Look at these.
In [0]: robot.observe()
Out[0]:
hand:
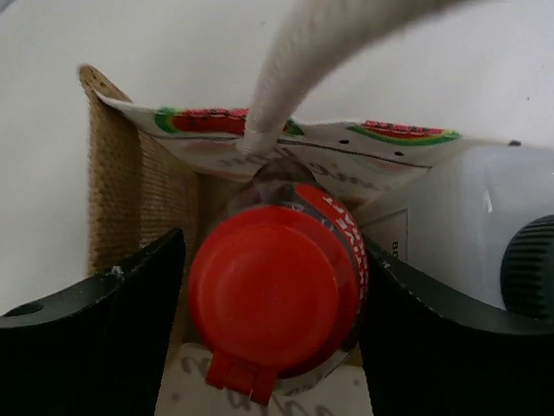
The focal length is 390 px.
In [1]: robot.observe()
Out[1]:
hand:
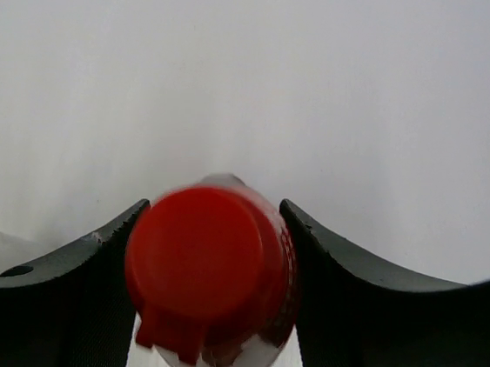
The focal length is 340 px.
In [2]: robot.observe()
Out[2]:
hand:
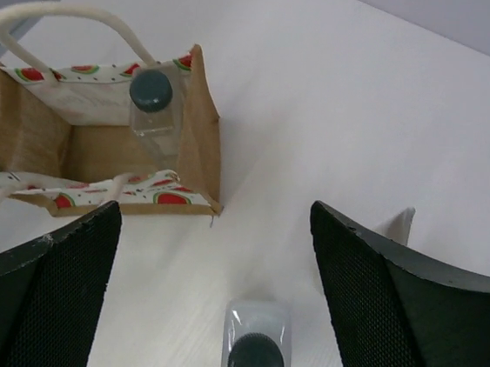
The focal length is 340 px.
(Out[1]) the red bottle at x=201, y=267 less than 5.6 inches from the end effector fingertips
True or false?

True.

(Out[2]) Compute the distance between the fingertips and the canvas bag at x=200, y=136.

About 8.4 inches.

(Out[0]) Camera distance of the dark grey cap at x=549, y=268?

About 3.2 inches.

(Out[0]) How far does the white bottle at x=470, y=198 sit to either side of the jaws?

Right by 2.2 inches.

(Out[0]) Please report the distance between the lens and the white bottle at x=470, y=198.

About 4.0 inches.

